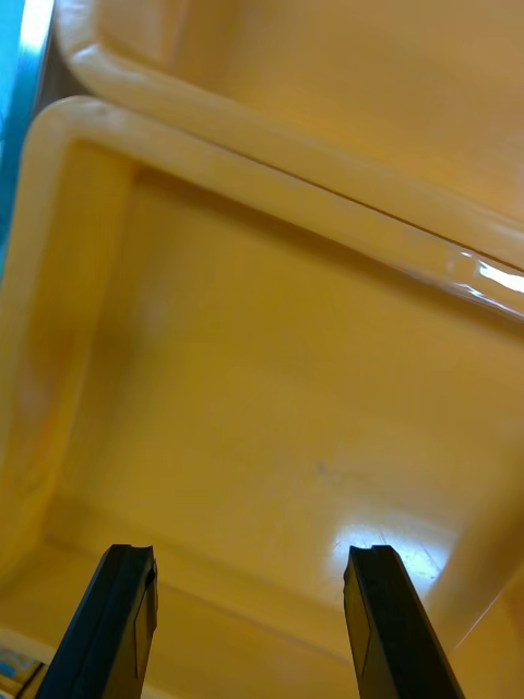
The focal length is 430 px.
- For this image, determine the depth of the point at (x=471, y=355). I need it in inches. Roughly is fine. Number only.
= 9
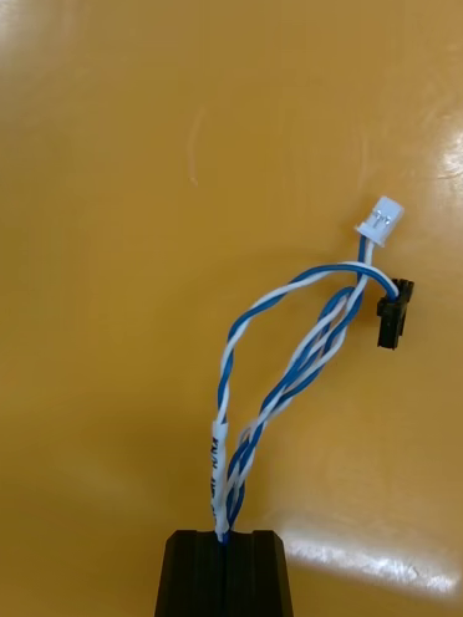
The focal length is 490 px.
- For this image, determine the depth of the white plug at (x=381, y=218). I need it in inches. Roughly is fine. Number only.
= 4
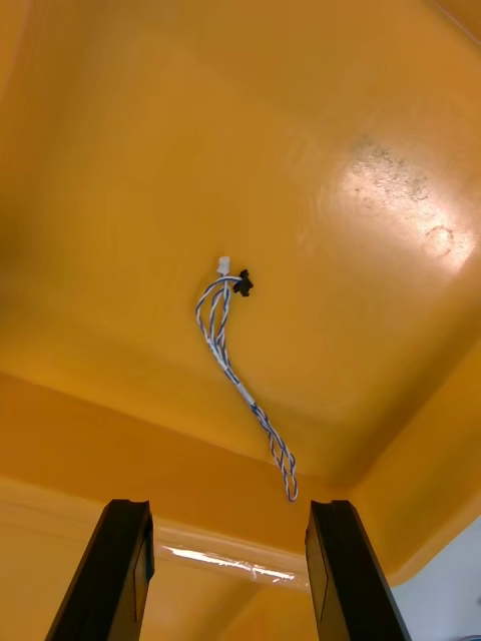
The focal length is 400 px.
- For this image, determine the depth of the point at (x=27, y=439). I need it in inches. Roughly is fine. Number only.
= 8
